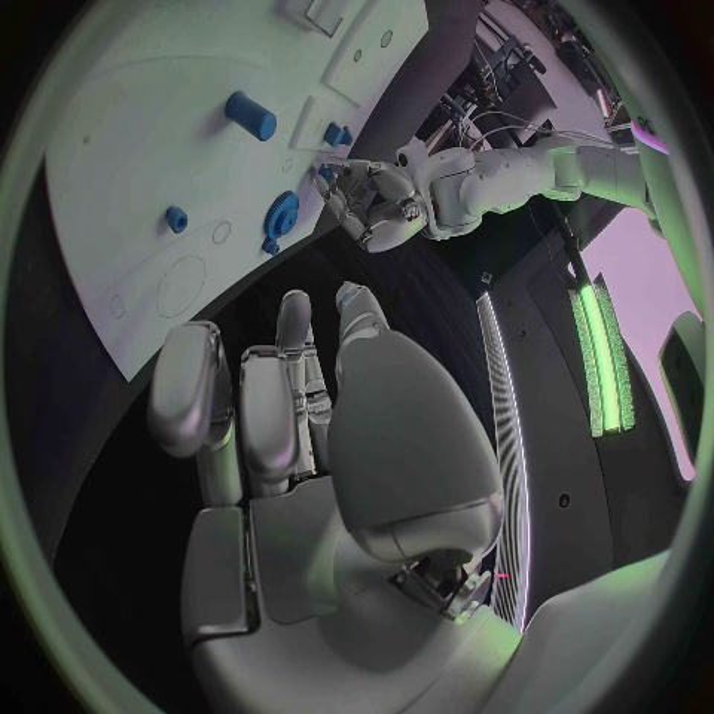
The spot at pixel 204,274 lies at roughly 7.2 inches from the camera.
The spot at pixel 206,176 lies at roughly 4.2 inches from the camera.
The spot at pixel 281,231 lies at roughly 9.8 inches from the camera.
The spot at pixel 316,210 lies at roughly 13.8 inches from the camera.
